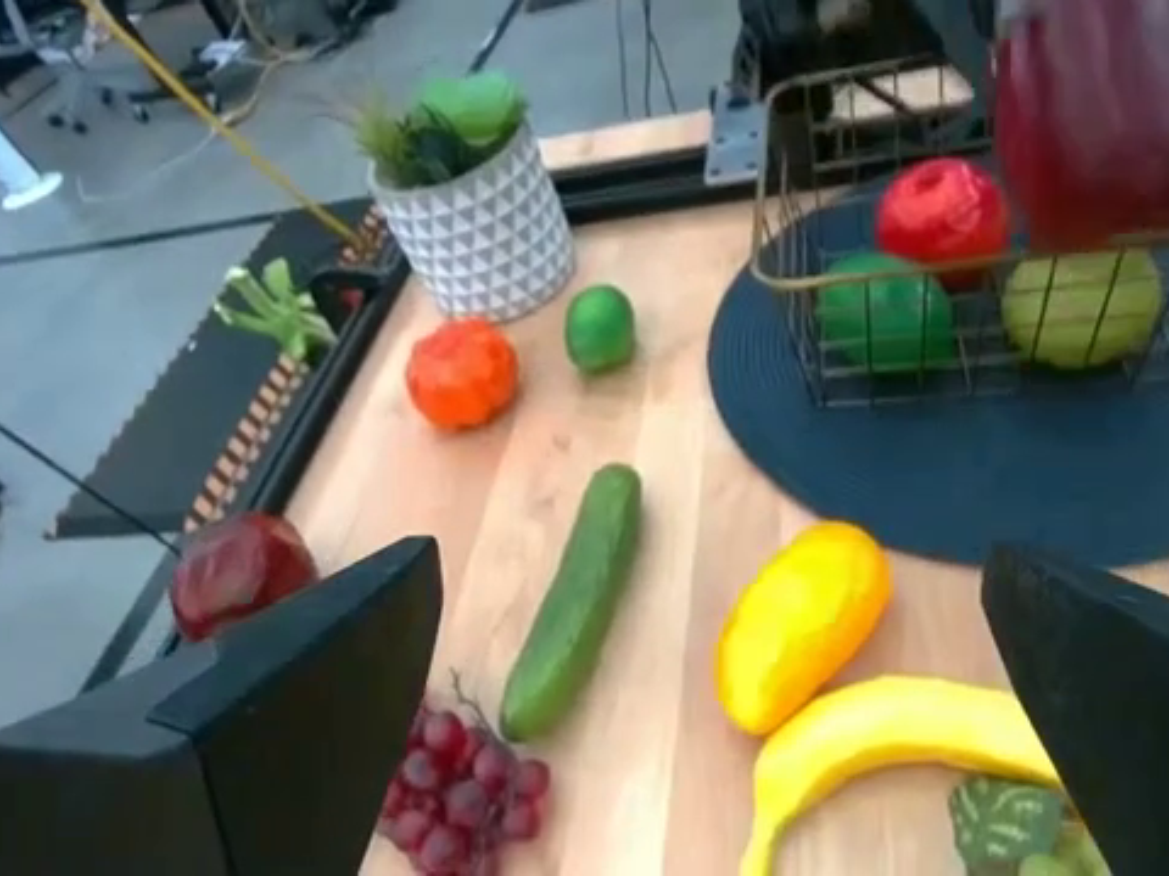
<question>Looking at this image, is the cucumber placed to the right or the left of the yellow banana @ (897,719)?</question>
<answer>left</answer>
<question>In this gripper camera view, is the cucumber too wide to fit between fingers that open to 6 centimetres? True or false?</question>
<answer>false</answer>
